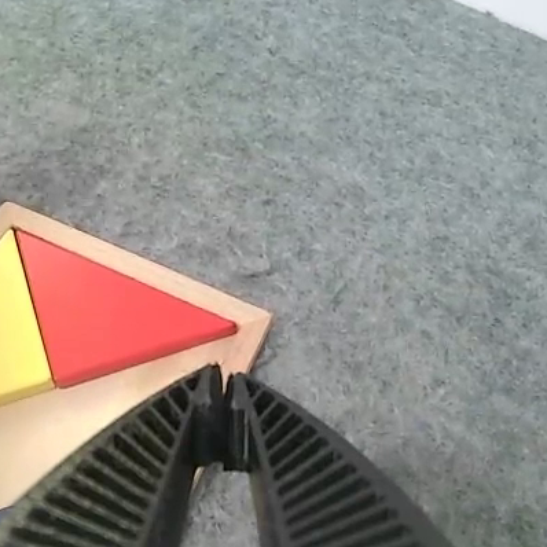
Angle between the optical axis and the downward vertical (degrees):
31
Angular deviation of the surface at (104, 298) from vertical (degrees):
89
